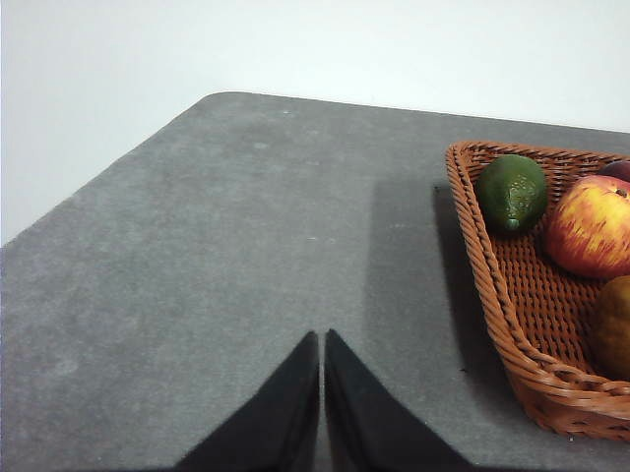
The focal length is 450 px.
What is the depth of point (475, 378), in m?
0.261
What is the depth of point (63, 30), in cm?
67.9
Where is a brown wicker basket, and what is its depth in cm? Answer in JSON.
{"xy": [512, 335], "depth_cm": 21.0}
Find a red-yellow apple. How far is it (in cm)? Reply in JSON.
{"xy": [591, 224], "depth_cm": 30.4}
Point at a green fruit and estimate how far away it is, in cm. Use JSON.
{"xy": [512, 192], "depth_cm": 35.5}
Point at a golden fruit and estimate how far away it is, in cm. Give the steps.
Location: (615, 327)
Edge pixels: (609, 281), (609, 372)
Size in pixels = 372 - 281 = 91 px
Actual size ~ 5.3 cm
Distance from the camera = focal length * actual size / size in pixels = 450 * 5.3 / 91 = 26.2 cm
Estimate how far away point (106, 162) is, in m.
0.793
